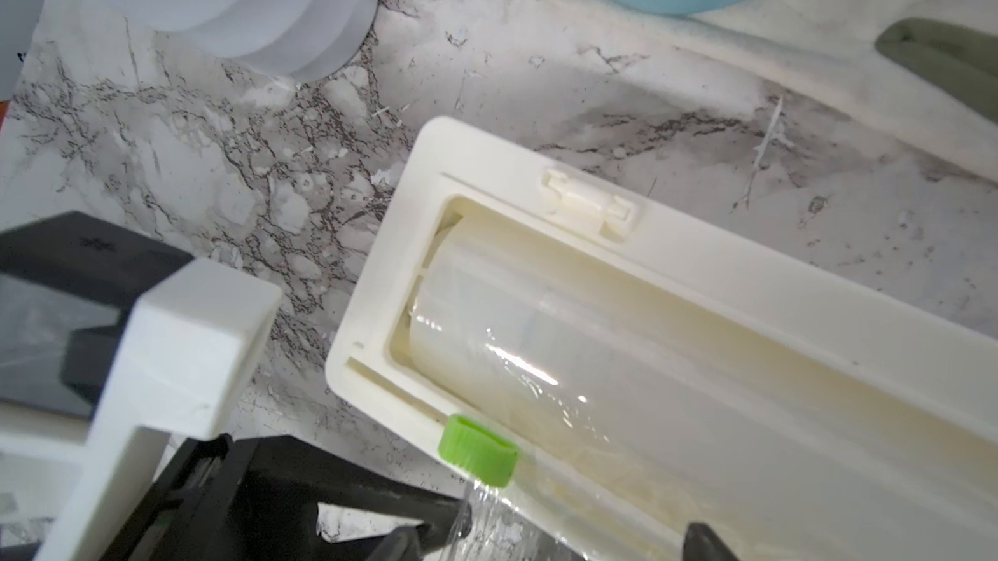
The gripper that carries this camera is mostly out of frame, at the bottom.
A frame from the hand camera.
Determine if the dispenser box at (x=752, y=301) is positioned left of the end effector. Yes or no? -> no
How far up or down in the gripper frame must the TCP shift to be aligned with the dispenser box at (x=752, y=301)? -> 0.041m up
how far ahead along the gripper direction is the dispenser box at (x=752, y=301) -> 0.037m
